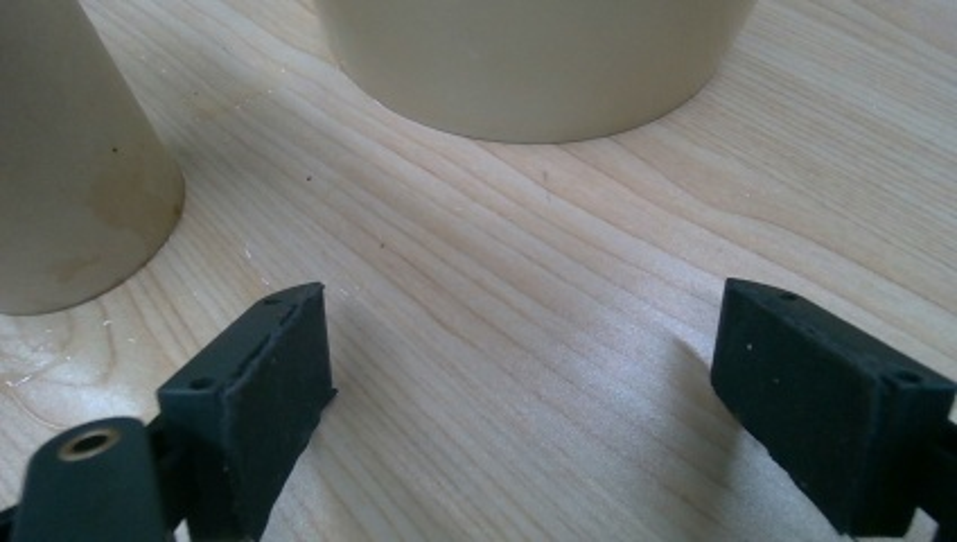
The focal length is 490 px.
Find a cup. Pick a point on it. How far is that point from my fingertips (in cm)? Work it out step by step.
Where the fingertips would meet: pixel (516, 299), depth: about 11.2 cm
Cup: pixel (504, 71), depth: about 11.3 cm
Forward = object depth - fingertip depth = 11.3 - 11.2 = 0.1 cm
Right of the fingertips: about -0.3 cm
Down from the fingertips: about -5.2 cm
Total distance = sqrt(forward^2 + right^2 + down^2) = sqrt(0.1^2 + (-0.3)^2 + (-5.2)^2) = 5.2 cm
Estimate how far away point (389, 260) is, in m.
0.12
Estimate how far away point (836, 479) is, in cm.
6.0
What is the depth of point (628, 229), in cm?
12.0
